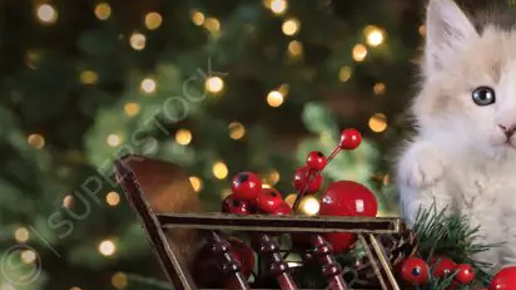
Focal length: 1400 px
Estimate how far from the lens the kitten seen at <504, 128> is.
About 34.3 in.

